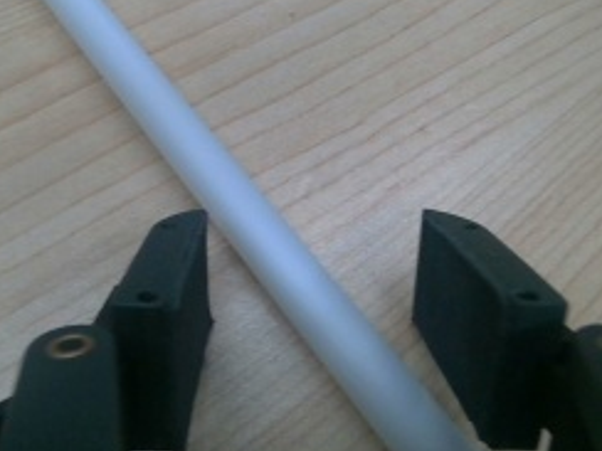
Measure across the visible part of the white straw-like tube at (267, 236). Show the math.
True size ≈ 1.1 cm
Endpoints: (242, 258), (284, 223)
Size in pixels = √((284 − 242)² + (258 − 223)²) = 55 px
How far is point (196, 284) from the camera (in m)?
0.083
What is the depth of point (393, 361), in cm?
9.8
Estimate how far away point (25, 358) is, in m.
0.065
